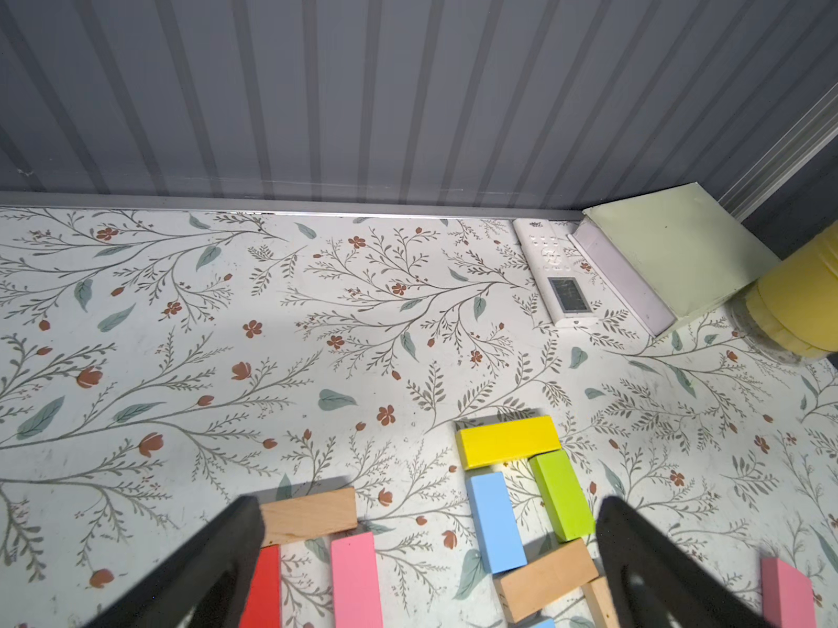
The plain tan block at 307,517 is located 184 mm from the end effector's fingertips.
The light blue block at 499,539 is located 201 mm from the end effector's fingertips.
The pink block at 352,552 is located 177 mm from the end effector's fingertips.
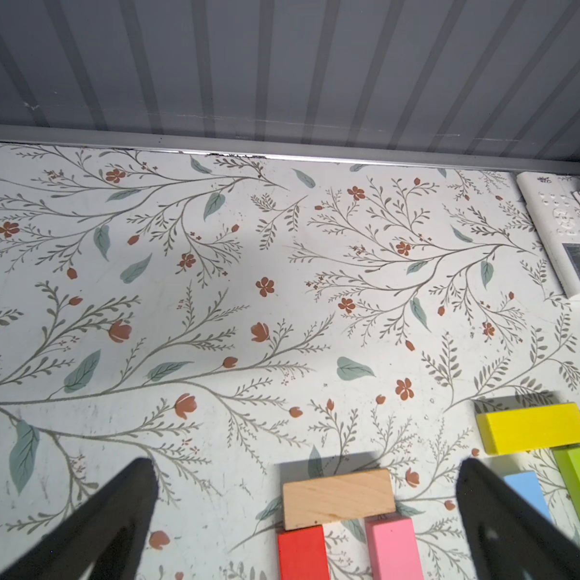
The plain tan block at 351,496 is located 149 mm from the end effector's fingertips.
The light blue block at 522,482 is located 233 mm from the end effector's fingertips.
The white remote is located 399 mm from the end effector's fingertips.
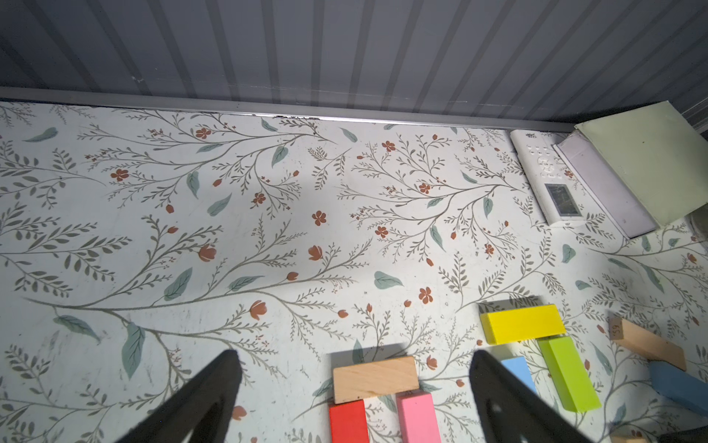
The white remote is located 415 mm from the end effector's fingertips.
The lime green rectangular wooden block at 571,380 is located 282 mm from the end effector's fingertips.
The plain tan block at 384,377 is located 148 mm from the end effector's fingertips.
